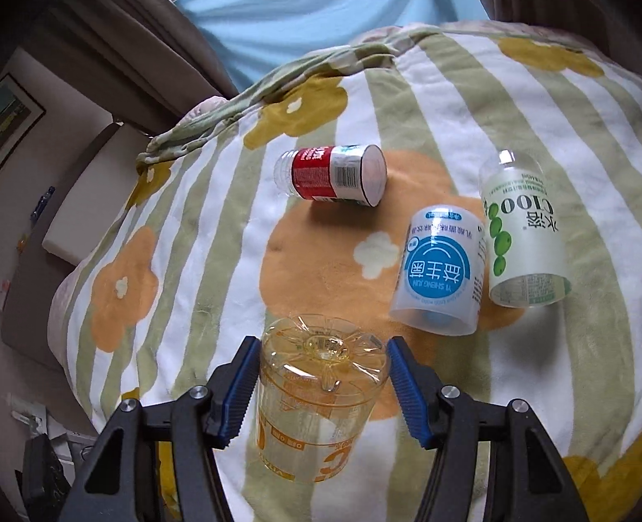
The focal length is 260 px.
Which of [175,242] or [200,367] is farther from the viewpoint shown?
[175,242]

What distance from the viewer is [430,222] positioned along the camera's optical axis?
0.154 m

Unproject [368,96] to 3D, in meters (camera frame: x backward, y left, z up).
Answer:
(-0.374, -0.081, 0.290)

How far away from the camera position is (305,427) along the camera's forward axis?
91mm

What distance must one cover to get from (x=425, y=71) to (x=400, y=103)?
4.37 inches

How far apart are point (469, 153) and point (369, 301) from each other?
0.201 metres

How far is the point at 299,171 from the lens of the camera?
271 millimetres

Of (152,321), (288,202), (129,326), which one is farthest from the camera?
(129,326)

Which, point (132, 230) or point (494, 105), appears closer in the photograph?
point (494, 105)

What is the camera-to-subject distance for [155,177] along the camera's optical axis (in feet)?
2.120

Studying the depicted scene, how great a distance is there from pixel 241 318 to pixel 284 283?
65 mm

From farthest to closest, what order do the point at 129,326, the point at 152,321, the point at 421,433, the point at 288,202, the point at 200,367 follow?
1. the point at 129,326
2. the point at 152,321
3. the point at 288,202
4. the point at 200,367
5. the point at 421,433

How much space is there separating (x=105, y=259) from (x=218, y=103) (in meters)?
0.569

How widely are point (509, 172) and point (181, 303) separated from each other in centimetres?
43.3

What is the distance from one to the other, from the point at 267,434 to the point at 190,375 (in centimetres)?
22.2

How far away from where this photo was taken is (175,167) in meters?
0.629

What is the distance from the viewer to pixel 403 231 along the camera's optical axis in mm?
235

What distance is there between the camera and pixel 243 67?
0.830m

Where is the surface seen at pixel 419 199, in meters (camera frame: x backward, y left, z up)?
(-0.241, -0.099, 0.063)

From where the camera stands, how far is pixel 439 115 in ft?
0.926

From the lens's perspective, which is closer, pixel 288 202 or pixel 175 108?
pixel 288 202

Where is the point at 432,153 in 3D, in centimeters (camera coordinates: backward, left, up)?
(-25.9, -12.9, 12.7)

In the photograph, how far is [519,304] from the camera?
14.4cm
